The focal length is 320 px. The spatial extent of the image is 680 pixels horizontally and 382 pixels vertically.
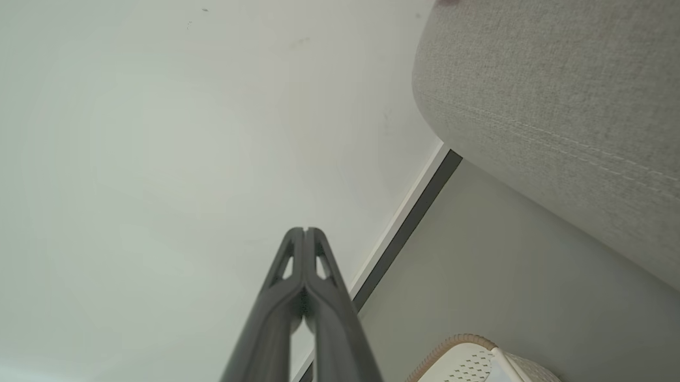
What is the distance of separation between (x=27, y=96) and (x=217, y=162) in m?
0.335

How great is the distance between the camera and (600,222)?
0.698 ft

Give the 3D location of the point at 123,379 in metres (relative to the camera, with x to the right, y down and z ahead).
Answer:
(-0.629, 0.547, 0.818)

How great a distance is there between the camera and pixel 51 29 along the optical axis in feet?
1.538

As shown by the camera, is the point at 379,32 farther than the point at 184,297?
No

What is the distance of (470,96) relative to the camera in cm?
29.0

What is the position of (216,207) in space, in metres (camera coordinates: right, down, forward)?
(-0.266, 0.035, 0.667)

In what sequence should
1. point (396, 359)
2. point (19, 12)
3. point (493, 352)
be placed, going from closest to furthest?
point (493, 352) → point (19, 12) → point (396, 359)

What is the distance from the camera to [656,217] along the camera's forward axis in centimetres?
16.8

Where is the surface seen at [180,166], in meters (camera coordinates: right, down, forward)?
(-0.318, -0.050, 0.613)

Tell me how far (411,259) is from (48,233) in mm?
813

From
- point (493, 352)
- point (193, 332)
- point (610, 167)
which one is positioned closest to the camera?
point (610, 167)

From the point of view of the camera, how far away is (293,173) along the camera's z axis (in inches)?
26.58

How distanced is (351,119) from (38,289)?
81.0cm

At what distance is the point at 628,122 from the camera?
170 mm

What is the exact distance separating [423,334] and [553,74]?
596 millimetres

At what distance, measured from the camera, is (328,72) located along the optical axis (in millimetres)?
606

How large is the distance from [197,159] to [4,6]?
1.212 ft

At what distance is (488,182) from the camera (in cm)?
66.6

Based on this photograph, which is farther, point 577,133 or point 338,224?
point 338,224

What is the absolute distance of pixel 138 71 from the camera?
527 mm

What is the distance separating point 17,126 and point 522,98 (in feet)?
2.462

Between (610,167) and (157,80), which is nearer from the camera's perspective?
(610,167)
